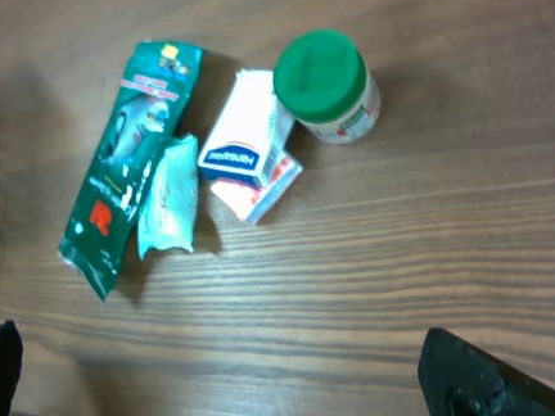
the packet seen at (159, 80) camera range = 45.8 centimeters.
claw alignment to the green-lidded jar = Right: 7.6 centimeters and up: 1.3 centimeters.
the packet seen at (159, 80) offset from gripper (L/R) = Left: 6.9 centimeters.
